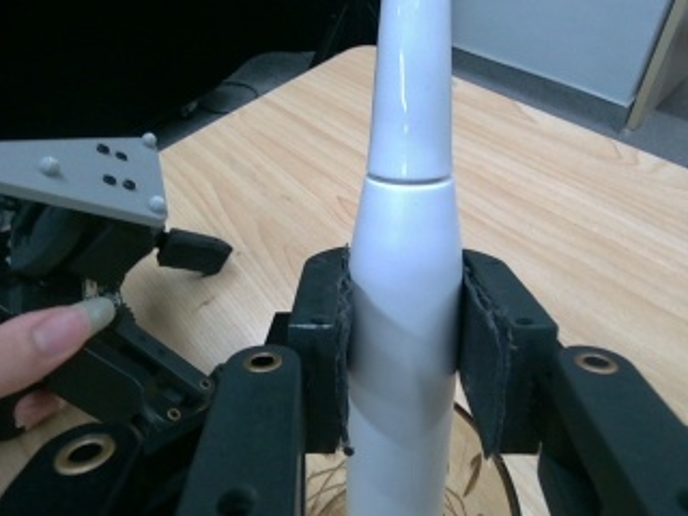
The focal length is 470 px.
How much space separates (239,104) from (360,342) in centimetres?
154.6

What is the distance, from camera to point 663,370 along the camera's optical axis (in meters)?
0.228

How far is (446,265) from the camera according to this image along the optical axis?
3.44 inches

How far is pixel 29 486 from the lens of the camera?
0.173ft

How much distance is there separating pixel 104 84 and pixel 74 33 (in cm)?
13.7

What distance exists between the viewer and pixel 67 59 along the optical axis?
3.699 feet

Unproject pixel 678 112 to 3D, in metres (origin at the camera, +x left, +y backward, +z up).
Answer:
(-0.924, -1.248, 0.401)

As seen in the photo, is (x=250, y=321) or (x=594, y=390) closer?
(x=594, y=390)

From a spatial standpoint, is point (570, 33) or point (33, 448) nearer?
point (33, 448)

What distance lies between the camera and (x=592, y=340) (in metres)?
0.243

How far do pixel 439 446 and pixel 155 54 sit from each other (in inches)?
55.12

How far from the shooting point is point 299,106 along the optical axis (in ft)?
1.375

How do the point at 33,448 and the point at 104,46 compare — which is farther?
the point at 104,46

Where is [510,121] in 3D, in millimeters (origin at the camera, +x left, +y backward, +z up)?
(-135, -371, 110)

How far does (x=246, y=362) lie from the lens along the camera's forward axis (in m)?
0.070

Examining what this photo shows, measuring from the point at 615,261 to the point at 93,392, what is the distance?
0.281 metres

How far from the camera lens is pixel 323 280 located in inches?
3.50

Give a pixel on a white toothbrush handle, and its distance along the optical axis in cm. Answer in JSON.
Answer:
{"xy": [407, 259], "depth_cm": 8.5}
